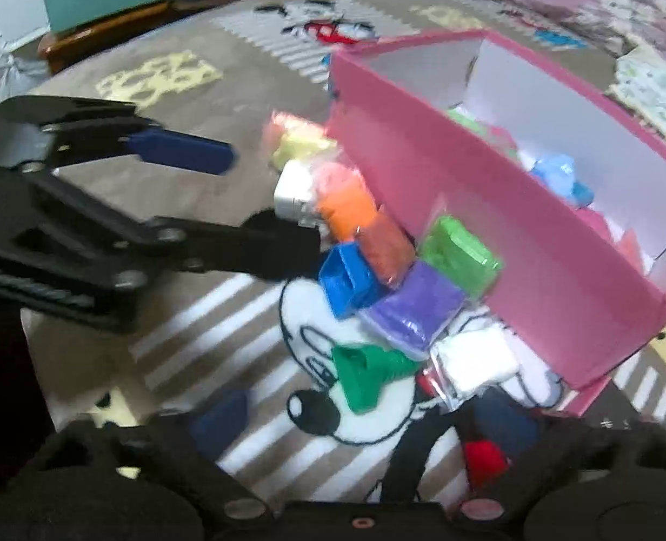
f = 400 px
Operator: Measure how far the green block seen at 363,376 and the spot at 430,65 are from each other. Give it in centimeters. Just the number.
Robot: 29.2
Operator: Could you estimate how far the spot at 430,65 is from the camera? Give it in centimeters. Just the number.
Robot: 34.0
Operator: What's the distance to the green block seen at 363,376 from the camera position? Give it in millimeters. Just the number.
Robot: 219
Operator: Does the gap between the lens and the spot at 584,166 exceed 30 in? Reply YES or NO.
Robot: NO
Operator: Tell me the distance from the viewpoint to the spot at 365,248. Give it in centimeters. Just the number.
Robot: 24.2
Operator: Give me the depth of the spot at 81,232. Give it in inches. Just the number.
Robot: 4.2
